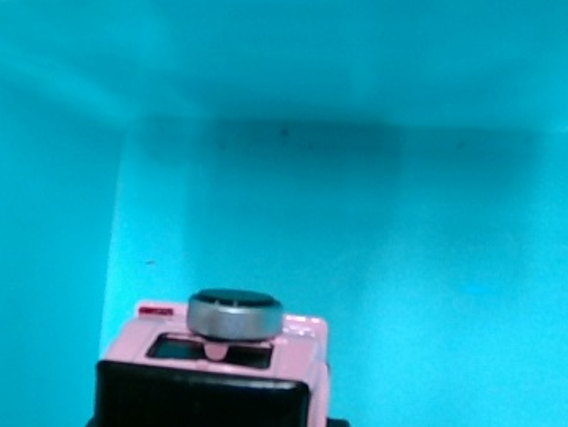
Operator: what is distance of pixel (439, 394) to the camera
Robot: Approximately 19.4 cm
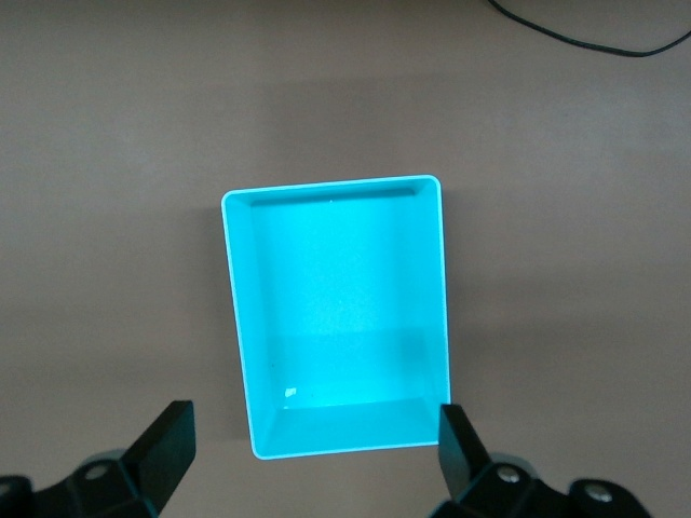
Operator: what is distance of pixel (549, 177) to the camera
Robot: Approximately 55.5 cm
